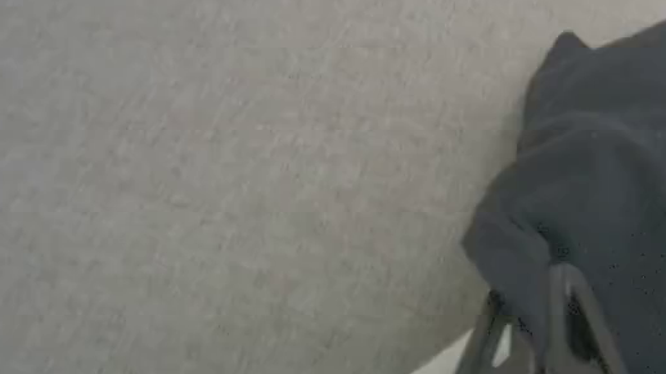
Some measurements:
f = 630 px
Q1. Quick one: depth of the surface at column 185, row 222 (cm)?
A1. 21.0 cm

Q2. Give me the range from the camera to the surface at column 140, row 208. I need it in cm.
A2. 21.3 cm

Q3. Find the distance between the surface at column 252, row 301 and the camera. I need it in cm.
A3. 19.4 cm

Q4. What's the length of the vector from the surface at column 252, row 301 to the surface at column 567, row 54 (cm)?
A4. 15.4 cm

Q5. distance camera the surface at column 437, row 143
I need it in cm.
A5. 23.3 cm

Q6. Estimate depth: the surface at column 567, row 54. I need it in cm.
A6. 24.6 cm

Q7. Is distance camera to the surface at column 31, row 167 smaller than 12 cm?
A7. nope

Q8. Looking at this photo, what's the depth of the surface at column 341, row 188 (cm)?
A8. 22.0 cm

